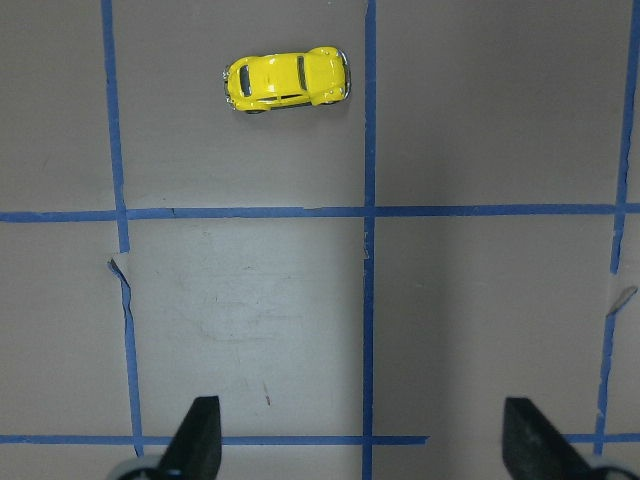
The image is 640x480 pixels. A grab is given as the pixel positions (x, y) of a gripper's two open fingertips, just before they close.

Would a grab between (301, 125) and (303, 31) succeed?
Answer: Yes

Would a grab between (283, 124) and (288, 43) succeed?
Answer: Yes

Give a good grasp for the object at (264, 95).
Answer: [[281, 46], [293, 119]]

